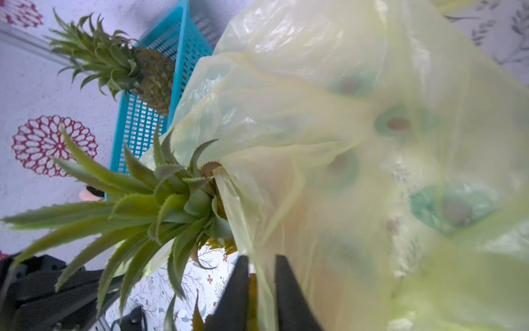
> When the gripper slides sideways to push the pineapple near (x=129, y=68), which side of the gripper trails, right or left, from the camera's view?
right
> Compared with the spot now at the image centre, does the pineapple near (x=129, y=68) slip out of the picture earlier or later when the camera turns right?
earlier
